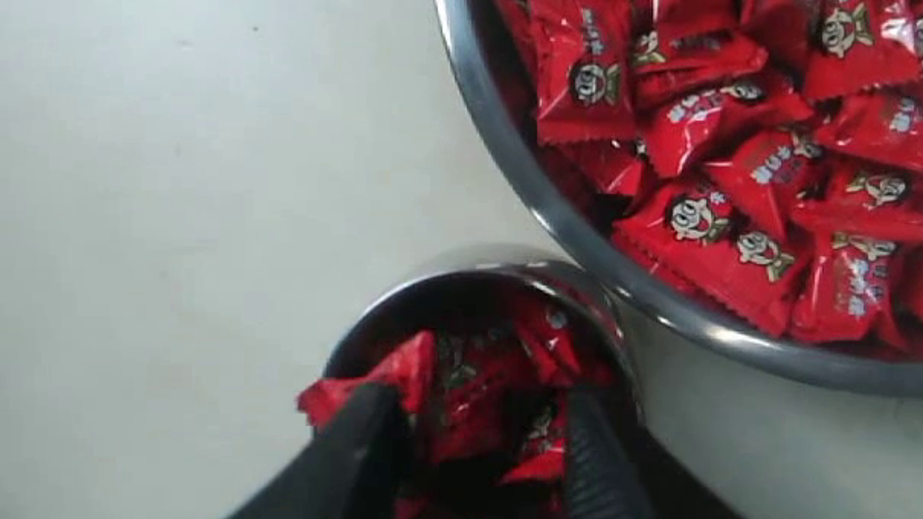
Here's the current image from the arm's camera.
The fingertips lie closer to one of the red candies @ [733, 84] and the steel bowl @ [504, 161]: the steel bowl.
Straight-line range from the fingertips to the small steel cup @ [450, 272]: 38 millimetres.
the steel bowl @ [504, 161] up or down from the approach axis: Up.
